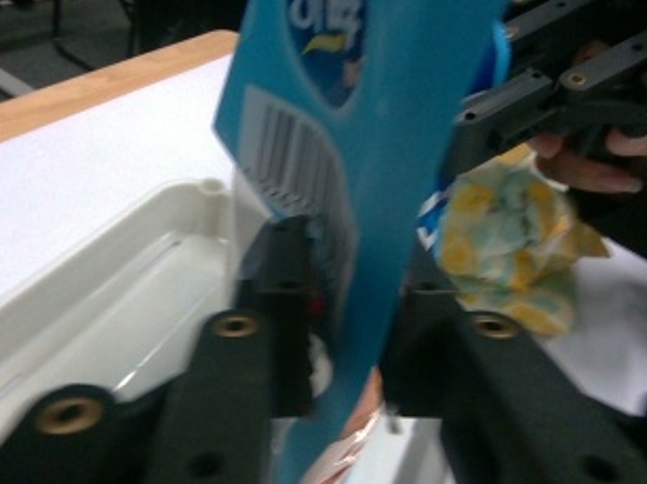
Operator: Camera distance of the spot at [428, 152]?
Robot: 6.3 cm
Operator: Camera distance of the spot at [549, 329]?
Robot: 29.0 cm
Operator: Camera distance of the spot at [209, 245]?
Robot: 29.4 cm
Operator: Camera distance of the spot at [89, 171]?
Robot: 32.7 cm
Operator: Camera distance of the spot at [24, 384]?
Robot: 20.3 cm
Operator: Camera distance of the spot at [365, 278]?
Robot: 8.1 cm
